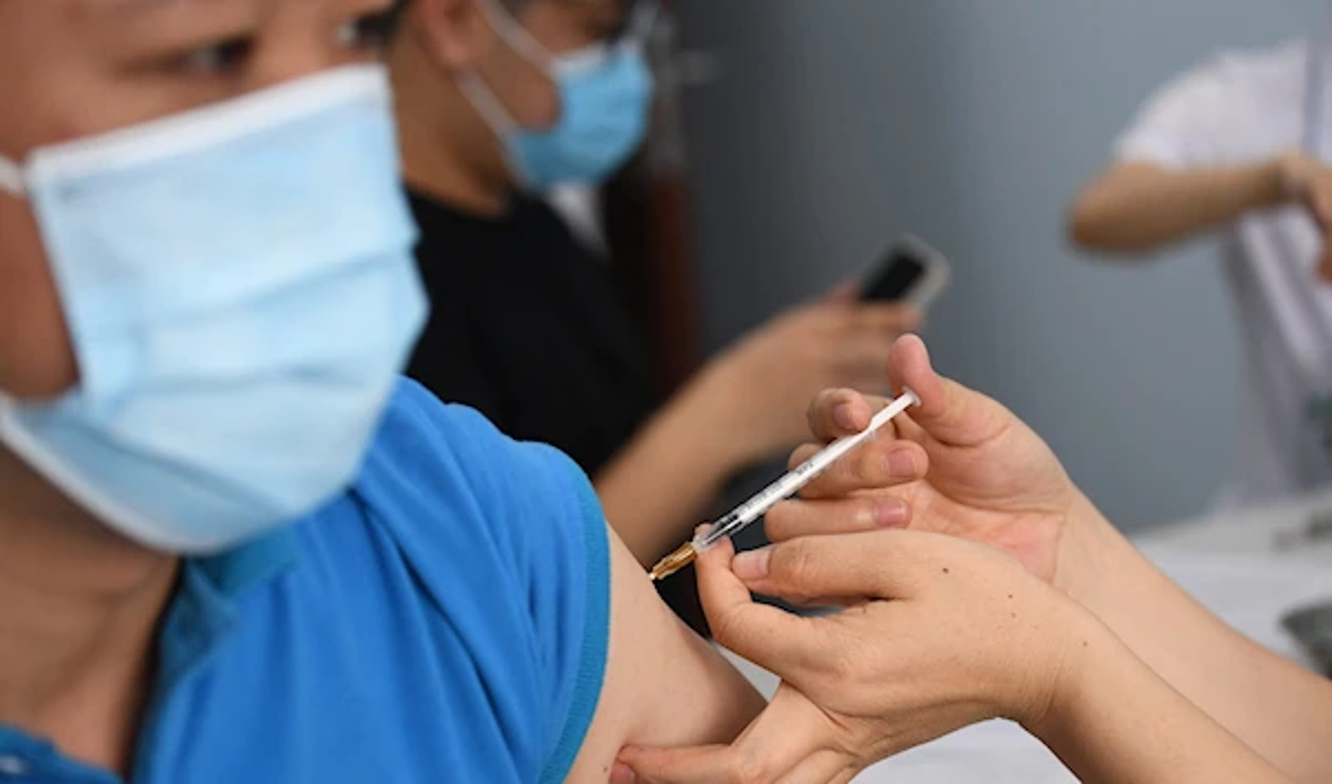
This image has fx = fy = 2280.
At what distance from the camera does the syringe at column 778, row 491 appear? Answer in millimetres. 790 mm
